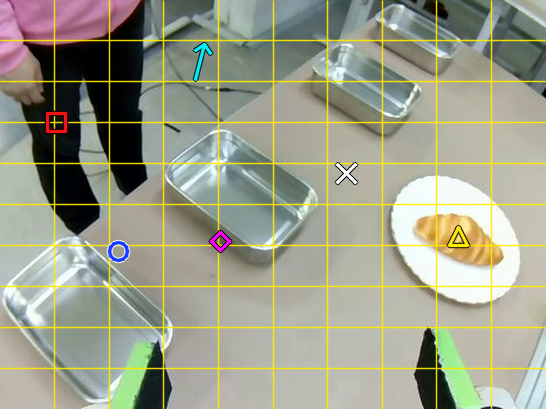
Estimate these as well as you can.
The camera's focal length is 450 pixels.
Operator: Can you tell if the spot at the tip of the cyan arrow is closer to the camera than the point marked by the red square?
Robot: No.
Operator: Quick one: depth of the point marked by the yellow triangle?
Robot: 61.3 centimeters.
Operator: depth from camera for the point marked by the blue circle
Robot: 55.4 centimeters.
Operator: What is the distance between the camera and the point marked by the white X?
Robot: 69.7 centimeters.
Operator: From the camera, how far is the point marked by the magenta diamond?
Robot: 58.7 centimeters.
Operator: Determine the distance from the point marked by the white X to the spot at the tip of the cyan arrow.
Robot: 181.1 centimeters.
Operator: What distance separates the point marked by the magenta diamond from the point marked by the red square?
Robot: 67.4 centimeters.
